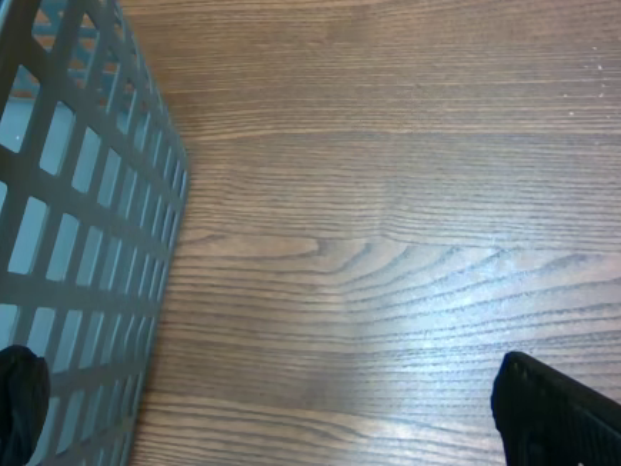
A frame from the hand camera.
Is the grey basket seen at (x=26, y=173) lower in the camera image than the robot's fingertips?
No.
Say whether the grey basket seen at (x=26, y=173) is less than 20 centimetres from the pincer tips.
Yes.
